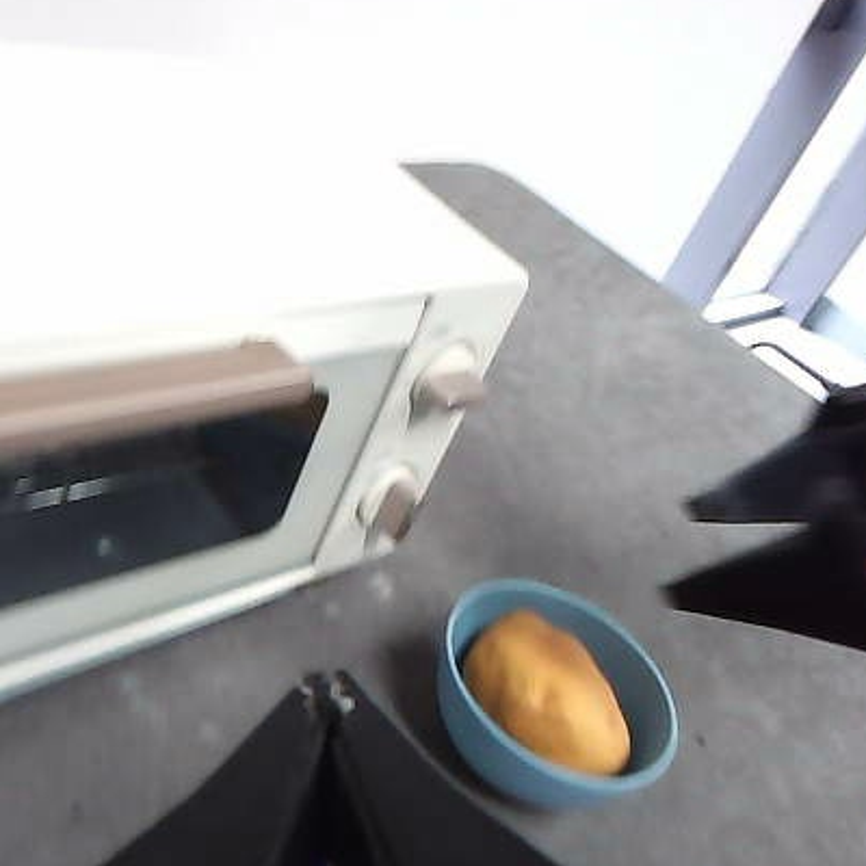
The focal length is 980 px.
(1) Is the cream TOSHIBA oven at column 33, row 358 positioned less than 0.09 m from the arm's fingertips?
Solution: nope
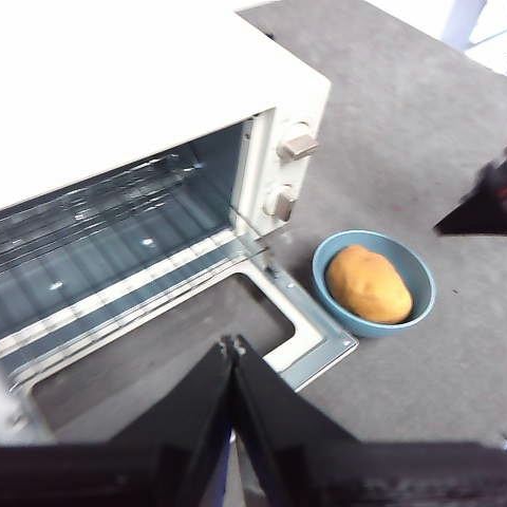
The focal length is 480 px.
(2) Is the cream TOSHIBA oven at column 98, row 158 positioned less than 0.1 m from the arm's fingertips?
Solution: nope
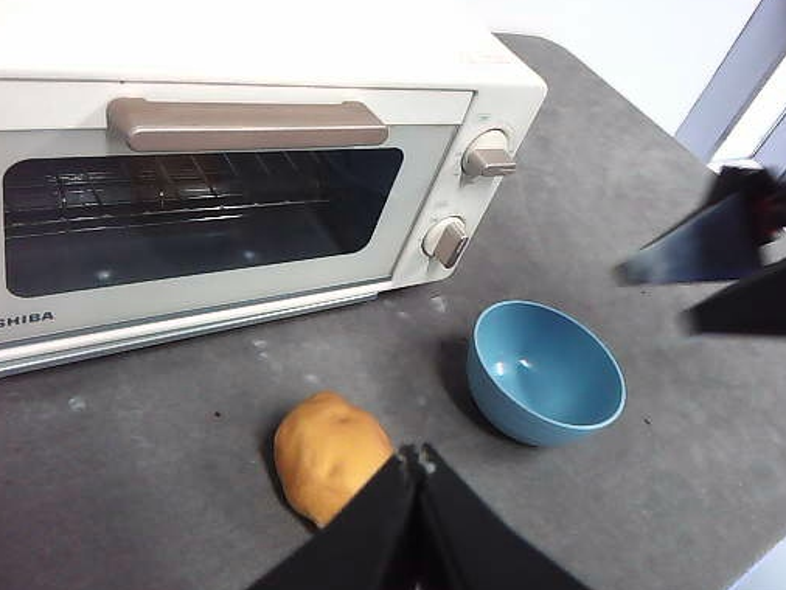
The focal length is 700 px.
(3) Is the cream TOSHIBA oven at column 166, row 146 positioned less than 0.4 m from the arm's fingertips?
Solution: yep
